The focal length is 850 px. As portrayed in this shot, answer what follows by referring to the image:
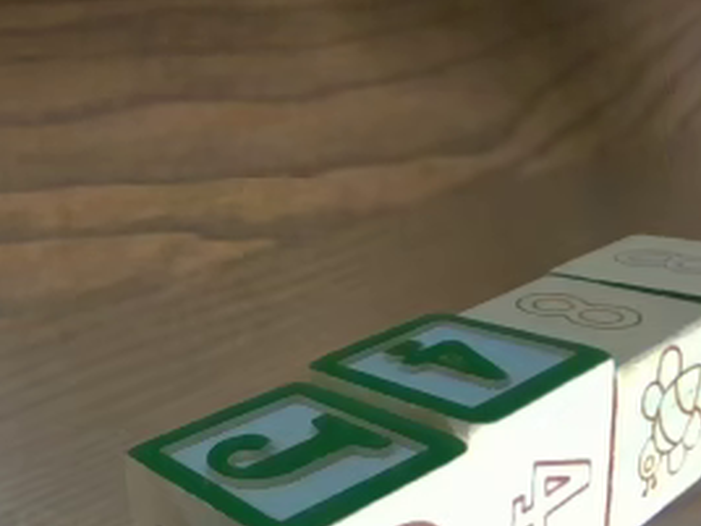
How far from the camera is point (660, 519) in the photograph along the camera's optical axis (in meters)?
0.52

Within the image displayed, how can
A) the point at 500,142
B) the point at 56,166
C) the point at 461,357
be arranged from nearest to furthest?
the point at 461,357
the point at 56,166
the point at 500,142

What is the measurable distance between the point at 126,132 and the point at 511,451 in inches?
6.90

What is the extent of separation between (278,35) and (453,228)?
0.12 meters

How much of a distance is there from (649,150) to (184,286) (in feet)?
0.96

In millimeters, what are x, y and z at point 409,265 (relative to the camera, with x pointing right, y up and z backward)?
(21, -1, -345)

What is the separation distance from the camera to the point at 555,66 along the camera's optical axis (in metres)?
0.41

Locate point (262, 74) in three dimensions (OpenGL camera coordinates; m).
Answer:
(-0.030, 0.062, -0.285)

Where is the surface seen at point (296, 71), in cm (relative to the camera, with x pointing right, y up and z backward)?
(-2.0, 6.5, -29.6)

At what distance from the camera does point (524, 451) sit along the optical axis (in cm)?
11.0

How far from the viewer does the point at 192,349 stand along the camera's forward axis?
27.0cm

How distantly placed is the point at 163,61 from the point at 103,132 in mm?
31

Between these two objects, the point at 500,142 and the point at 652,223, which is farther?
the point at 652,223

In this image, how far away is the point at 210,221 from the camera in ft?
0.89

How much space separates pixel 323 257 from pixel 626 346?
0.608 ft

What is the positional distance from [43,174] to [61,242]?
0.02 metres

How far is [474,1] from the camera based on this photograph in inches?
14.30

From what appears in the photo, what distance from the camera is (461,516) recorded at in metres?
0.10

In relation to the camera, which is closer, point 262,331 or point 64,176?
point 64,176

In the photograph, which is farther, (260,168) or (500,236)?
(500,236)

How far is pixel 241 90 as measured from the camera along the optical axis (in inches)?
10.99

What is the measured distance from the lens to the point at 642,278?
0.16 m

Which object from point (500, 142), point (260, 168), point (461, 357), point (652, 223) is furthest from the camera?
point (652, 223)
